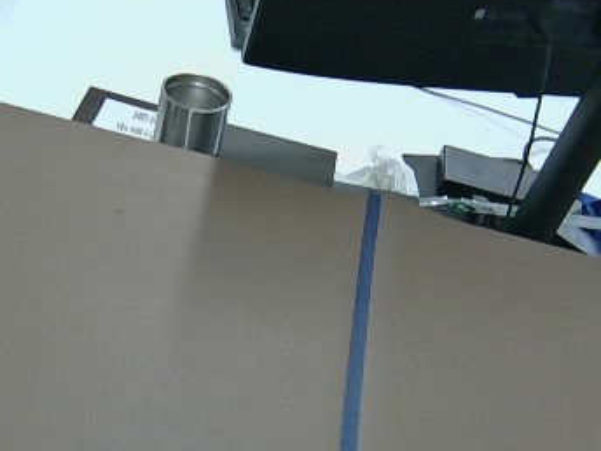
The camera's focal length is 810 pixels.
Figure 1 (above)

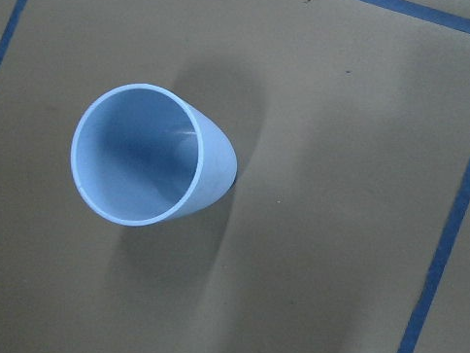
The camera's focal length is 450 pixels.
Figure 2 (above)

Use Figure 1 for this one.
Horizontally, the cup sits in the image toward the left.
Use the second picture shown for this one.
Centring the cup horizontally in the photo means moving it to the right.
